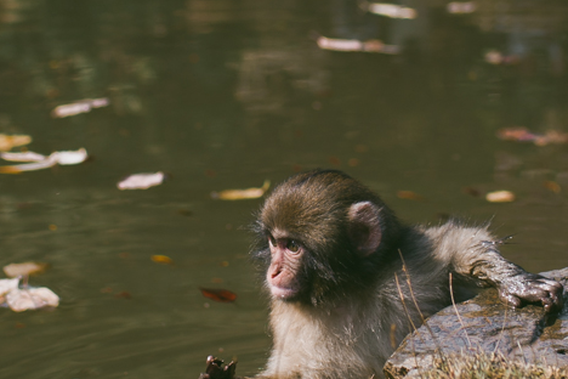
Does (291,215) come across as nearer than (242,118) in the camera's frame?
Yes

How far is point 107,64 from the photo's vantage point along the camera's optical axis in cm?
813

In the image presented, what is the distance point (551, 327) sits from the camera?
3686 mm

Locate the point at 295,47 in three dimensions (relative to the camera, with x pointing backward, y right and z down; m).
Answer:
(-8.64, 0.10, -1.19)

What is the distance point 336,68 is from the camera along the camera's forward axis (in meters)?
8.11

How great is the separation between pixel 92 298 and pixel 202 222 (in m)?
0.91

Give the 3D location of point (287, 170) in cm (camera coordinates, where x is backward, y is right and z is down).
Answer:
(-612, 2, -11)

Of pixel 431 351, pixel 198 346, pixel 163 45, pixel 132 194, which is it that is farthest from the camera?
pixel 163 45

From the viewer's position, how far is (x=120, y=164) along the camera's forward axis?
6196 mm

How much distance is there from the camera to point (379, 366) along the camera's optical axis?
3.95m

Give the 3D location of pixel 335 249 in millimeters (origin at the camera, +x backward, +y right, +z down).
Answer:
(-3883, 193, 225)

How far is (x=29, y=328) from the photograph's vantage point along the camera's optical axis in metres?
4.53

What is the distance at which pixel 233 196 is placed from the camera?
5773 millimetres

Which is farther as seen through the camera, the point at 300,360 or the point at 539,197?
the point at 539,197

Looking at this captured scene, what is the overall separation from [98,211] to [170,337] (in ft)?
4.18

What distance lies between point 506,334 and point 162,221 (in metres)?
2.41

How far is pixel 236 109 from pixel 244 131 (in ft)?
1.48

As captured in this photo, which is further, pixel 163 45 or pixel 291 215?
pixel 163 45

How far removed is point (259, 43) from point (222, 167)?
280cm

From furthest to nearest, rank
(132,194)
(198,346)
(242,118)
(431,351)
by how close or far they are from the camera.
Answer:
(242,118), (132,194), (198,346), (431,351)

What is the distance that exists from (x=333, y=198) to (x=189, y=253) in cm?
144

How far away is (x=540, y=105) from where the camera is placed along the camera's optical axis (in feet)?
24.0

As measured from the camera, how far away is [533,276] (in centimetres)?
378
